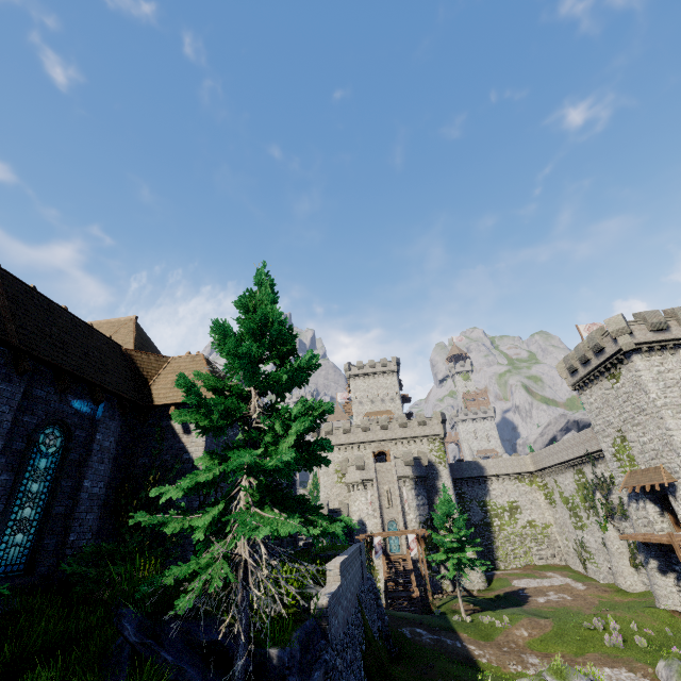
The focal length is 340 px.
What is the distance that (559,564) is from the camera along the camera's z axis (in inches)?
1973

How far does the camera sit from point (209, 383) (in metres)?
8.75

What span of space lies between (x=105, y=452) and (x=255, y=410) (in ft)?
23.4

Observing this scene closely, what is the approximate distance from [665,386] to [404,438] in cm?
3292

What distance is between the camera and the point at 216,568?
5.98 meters

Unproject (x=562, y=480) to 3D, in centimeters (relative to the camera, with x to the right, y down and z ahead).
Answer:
(3187, 2010, 4891)

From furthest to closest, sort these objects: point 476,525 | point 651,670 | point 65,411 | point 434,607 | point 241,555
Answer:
point 476,525
point 434,607
point 651,670
point 65,411
point 241,555

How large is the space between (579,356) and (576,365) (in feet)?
5.37

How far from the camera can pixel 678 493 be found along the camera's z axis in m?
26.3

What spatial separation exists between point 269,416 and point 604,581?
5512cm

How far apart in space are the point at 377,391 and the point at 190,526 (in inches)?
2479

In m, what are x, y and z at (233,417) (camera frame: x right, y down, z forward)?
(-2.56, 1.85, 8.16)

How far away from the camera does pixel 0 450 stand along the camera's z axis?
8523 mm

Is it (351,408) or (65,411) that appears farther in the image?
(351,408)

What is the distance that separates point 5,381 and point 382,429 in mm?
49927

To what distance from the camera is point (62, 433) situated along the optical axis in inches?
413

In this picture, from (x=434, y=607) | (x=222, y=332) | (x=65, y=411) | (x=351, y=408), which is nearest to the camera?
(x=222, y=332)

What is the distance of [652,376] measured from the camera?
2808cm

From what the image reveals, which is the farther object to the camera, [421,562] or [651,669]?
[421,562]

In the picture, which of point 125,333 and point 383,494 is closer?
point 125,333

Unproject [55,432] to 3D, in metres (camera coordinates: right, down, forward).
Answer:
(-8.60, 2.78, 10.29)

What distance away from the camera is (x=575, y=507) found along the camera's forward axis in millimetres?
46438

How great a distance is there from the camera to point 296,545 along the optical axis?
2234cm
